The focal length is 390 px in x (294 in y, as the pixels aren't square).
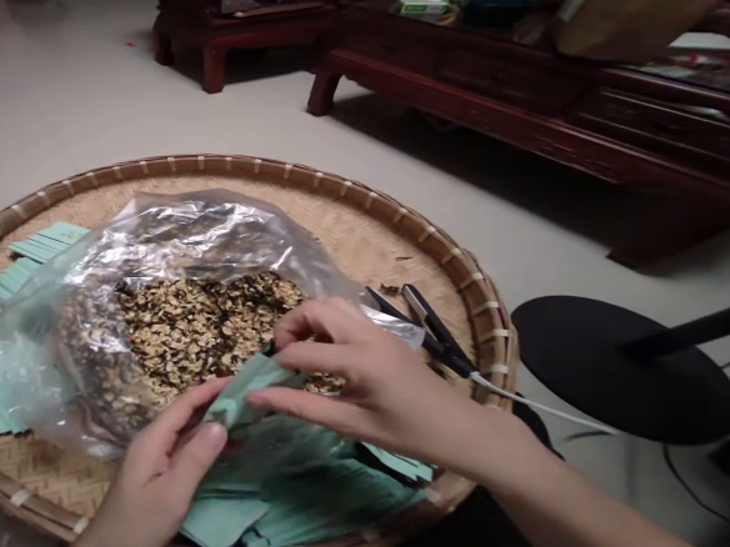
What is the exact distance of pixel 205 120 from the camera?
1.66 meters

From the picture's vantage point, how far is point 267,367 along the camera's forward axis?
246mm

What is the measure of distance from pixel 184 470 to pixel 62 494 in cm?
20.2

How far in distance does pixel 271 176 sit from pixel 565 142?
1078 millimetres

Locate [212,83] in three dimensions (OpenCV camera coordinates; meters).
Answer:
(-0.663, -1.233, 1.688)

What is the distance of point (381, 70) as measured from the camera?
1429mm

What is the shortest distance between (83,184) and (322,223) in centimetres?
42.4

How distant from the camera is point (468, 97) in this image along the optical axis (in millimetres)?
1446

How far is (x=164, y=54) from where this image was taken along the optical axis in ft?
6.13

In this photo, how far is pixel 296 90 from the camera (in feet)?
6.15

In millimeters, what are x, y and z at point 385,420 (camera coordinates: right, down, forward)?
(6, 96, 236)

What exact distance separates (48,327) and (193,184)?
1.548 ft

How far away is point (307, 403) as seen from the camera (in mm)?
239

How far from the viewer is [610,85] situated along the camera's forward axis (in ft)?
4.31

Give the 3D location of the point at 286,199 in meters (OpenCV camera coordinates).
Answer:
(-0.123, -0.170, 0.692)

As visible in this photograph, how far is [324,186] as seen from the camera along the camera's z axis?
685mm
